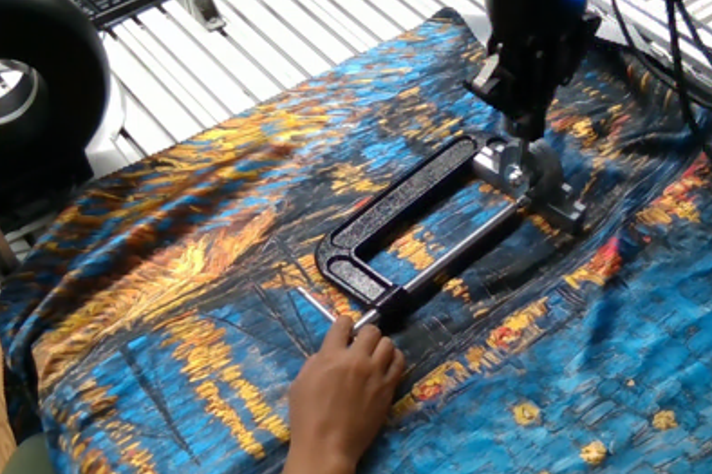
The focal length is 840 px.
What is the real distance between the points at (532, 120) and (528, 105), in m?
0.021
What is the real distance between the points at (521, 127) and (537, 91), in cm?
3.2
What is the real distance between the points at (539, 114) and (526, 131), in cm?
1.7
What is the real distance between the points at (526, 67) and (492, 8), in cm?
5.7
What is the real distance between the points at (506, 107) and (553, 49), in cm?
5.5
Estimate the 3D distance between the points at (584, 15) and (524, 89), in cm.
7.6
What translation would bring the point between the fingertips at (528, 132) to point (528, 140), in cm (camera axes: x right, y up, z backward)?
-0.1, -0.9, 1.3
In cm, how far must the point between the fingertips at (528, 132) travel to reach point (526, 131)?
2.0
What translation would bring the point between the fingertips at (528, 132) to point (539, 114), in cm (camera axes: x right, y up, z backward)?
0.7, 1.1, 1.9
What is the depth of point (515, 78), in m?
0.651
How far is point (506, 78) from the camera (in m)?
0.660
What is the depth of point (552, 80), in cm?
66.6
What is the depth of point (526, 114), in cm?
68.0
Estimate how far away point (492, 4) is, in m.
0.592
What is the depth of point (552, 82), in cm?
66.8
